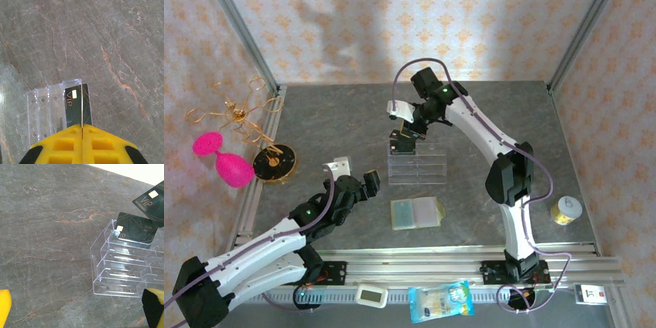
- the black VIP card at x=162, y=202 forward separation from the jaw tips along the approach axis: 13 cm
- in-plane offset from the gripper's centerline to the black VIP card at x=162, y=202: right 12 cm, then up 5 cm
